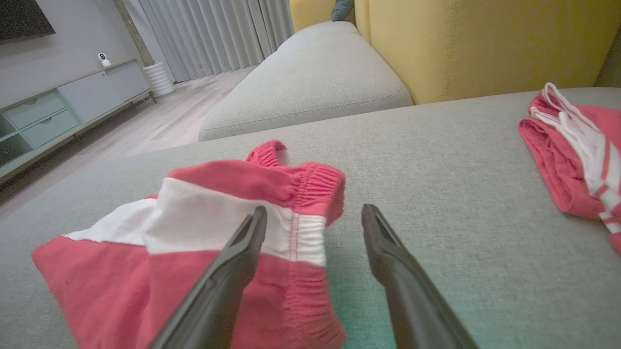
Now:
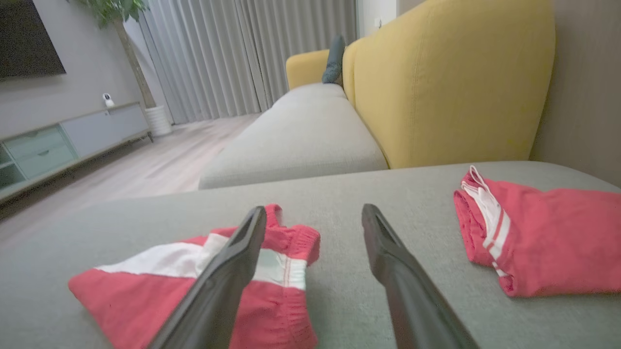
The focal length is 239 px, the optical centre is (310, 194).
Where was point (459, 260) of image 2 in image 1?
[545, 211]
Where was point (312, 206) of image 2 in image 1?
[327, 149]
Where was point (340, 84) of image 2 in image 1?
[352, 20]
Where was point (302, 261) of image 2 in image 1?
[319, 219]
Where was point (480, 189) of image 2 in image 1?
[562, 114]
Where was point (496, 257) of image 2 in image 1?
[612, 204]
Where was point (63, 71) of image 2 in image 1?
[52, 31]
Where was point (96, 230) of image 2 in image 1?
[80, 191]
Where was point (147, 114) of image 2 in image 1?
[146, 72]
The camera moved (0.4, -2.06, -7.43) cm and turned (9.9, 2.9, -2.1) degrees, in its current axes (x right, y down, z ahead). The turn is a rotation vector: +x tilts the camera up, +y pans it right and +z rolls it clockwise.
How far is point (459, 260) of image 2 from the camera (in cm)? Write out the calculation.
In image 1: (545, 211)
Lens distortion: too large to triangulate
Estimated depth: about 23.6 cm
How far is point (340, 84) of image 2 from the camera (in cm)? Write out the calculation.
In image 1: (352, 20)
Lens distortion: small
Without the rotation = (352, 20) rotated by (-9.9, -2.9, 2.1) degrees = (341, 79)
Disparity in y = 79 - 84 = -5 px, too small to triangulate
Estimated depth: about 230.0 cm
